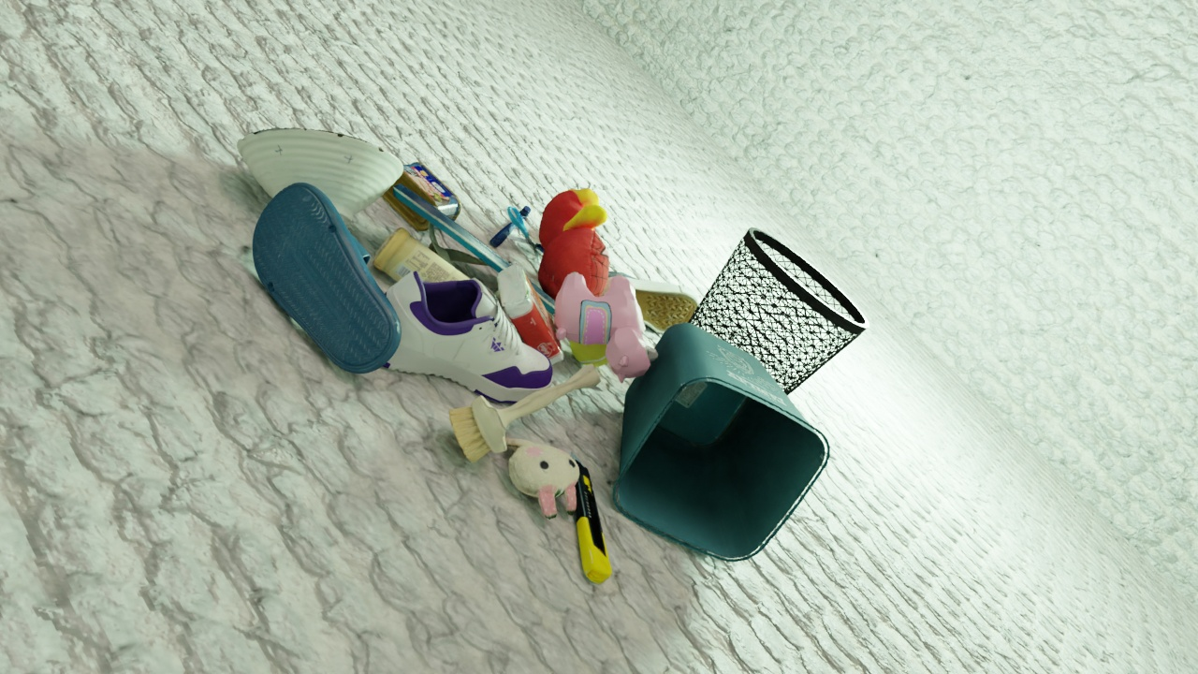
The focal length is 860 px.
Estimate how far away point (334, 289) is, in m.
0.816
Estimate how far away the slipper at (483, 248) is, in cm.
109.2
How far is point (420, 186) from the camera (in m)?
1.124
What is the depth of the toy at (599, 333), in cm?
106.7
